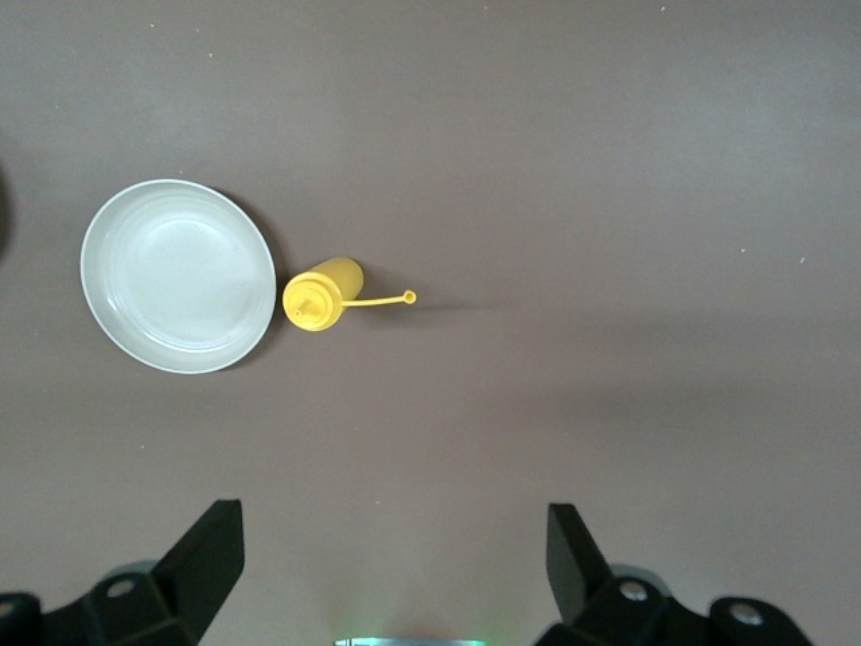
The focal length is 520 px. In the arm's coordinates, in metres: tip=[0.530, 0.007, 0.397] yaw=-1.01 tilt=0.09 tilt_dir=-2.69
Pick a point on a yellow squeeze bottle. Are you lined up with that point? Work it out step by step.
Yellow squeeze bottle: pixel (318, 295)
Where the gripper would land: (423, 303)
Gap right in the picture ≈ -0.077 m
Gap up in the picture ≈ 0.033 m
Picture right, in the arm's axes = (cos(yaw), sin(yaw)) = (cos(-1.01), sin(-1.01)) = (0.532, -0.847)
Picture up, in the arm's axes = (-sin(yaw), cos(yaw)) = (0.847, 0.532)
Move = gap right × picture right + gap up × picture up = -0.077 × (0.532, -0.847) + 0.033 × (0.847, 0.532) = (-0.013, 0.083) m
New position = tip + move = (0.530, 0.007) + (-0.013, 0.083) = (0.517, 0.090) m
Distance to move = √((-0.013)² + 0.083²) = 0.084 m
Lined up (within 0.02 m)? 0.084 ≥ 0.02, so no
